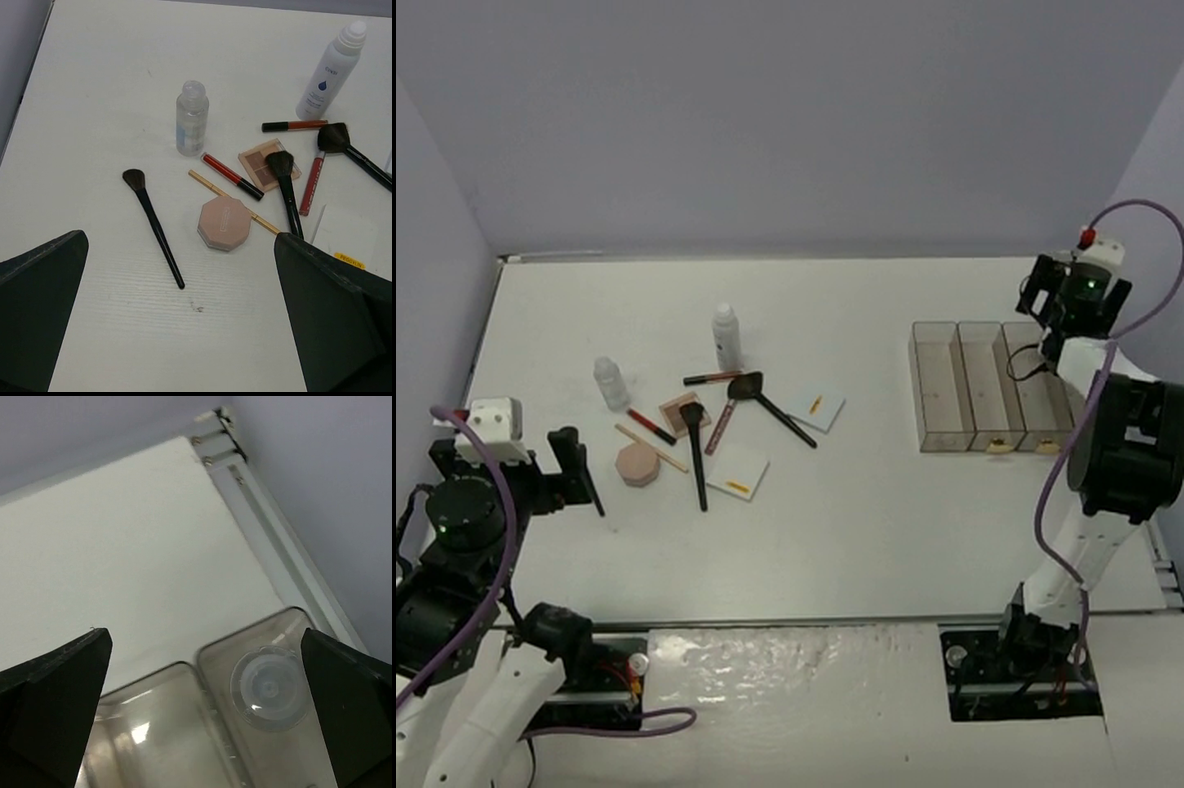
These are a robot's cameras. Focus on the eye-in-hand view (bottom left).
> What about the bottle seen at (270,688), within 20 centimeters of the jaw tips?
yes
